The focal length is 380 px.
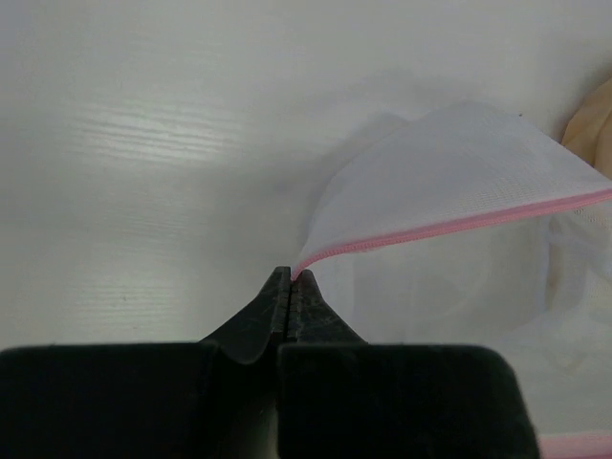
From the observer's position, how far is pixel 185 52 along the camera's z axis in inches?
8.26

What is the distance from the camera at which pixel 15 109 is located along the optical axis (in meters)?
0.199

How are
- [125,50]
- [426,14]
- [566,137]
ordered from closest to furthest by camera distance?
[125,50] → [426,14] → [566,137]

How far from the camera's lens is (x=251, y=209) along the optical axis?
0.764 feet

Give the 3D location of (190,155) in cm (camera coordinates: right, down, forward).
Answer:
(-7.0, -4.7, 22.0)

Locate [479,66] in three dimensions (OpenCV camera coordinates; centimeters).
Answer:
(11.3, -11.1, 24.4)

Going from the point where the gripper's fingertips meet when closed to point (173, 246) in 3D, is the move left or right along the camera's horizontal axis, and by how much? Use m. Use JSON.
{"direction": "left", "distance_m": 0.077}

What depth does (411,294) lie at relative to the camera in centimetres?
26.3

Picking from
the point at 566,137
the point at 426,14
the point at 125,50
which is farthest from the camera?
the point at 566,137

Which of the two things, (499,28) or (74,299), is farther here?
(499,28)

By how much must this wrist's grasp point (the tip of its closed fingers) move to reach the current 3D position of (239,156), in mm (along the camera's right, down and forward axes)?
(-36, -64, 76)

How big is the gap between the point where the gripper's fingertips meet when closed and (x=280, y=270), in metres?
0.011

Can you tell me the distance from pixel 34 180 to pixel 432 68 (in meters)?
0.247

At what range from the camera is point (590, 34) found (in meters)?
0.255

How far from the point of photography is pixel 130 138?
212mm

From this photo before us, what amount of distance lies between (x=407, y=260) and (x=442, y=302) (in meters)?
0.043

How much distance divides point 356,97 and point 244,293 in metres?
0.143

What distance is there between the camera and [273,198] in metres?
0.234

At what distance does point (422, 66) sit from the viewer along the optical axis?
0.778 feet

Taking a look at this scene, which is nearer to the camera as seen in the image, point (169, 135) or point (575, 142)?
point (169, 135)

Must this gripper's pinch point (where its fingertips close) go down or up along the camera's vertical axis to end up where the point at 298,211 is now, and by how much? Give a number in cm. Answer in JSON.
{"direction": "up", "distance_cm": 3.1}

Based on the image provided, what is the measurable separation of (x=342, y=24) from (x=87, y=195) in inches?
7.12

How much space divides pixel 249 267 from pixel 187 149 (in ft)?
0.264

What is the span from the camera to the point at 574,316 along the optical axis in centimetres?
29.3

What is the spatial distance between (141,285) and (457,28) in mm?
257

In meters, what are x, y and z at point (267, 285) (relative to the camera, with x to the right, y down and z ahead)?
(-0.013, 0.016, 0.121)

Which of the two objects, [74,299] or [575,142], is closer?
[74,299]
